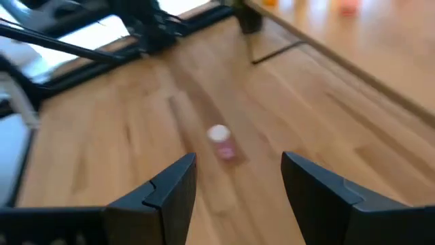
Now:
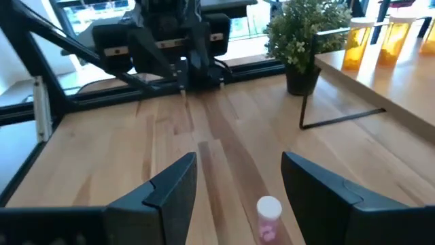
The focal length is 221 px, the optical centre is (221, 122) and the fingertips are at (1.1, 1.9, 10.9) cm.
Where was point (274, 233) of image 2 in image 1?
[233, 152]
